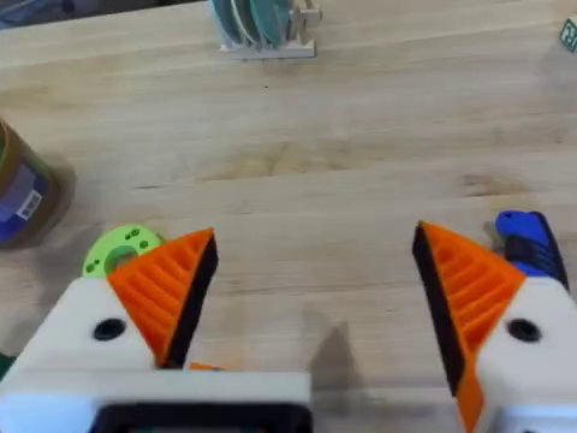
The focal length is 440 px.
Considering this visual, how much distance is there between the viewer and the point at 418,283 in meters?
0.42

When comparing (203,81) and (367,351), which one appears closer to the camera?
(367,351)

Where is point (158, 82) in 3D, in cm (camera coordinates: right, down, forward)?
(-17.6, -18.1, 59.8)

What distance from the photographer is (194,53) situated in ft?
2.00

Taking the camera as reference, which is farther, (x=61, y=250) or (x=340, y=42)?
(x=340, y=42)

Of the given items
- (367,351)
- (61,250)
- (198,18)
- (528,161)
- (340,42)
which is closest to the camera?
(367,351)

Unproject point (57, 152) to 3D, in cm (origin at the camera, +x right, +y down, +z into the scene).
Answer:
(-29.8, -8.3, 57.6)

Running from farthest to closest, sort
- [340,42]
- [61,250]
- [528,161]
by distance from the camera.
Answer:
[340,42], [61,250], [528,161]

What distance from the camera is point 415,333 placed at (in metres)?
0.40

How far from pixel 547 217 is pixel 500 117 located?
4.96 inches

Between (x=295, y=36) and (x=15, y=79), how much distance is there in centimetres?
41.8

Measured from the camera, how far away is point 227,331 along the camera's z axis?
43.4 centimetres

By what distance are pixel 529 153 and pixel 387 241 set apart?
18.0 cm

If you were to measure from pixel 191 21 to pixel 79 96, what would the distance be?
191mm

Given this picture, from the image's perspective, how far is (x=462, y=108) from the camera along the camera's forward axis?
493mm

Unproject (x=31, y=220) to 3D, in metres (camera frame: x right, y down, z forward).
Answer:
(-0.287, 0.005, 0.502)

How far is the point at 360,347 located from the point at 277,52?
14.94 inches

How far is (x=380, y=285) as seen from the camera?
0.43 metres

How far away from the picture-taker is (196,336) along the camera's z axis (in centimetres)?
43.8

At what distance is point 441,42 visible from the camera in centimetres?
54.0

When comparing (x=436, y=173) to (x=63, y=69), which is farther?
(x=63, y=69)

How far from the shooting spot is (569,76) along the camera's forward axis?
1.594ft
